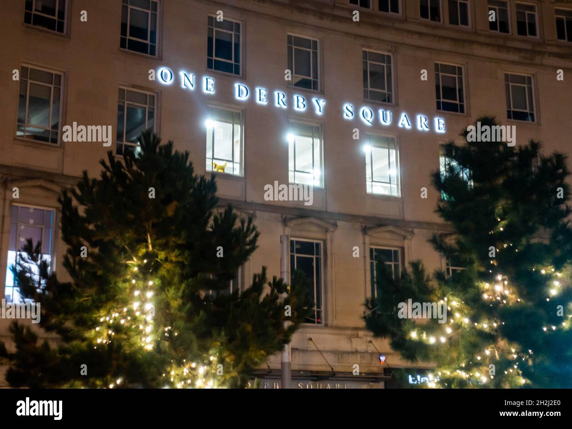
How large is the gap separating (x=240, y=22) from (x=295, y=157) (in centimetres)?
519

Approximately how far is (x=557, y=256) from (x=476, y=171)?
2.89 metres

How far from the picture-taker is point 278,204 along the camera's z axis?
92.3 feet

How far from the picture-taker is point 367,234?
29.4 meters

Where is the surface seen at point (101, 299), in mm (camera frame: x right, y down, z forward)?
(-3884, 1799, 17262)

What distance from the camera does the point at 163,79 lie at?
27.1 meters

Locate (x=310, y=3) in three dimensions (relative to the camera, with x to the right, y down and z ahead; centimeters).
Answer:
(92, -779, 3023)

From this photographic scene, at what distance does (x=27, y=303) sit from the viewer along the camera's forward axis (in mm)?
18455

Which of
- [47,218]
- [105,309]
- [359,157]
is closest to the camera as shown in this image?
[105,309]

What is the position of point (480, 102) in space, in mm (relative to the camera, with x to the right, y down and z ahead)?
(7740, -4475, 32664)

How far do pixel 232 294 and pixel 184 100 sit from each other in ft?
34.5

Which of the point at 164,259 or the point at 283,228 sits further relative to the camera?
the point at 283,228

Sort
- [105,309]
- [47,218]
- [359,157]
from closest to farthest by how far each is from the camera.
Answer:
[105,309], [47,218], [359,157]

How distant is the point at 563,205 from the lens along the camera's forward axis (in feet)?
104

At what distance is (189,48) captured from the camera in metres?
27.8

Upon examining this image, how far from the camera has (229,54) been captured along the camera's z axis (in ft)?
94.5

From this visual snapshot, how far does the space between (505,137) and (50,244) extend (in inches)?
727

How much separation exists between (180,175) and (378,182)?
13.8 m

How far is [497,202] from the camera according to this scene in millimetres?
20297

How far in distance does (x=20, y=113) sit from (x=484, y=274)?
565 inches

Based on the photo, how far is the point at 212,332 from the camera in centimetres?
1713

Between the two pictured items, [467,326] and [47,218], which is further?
[47,218]

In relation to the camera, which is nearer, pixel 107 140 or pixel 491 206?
pixel 491 206
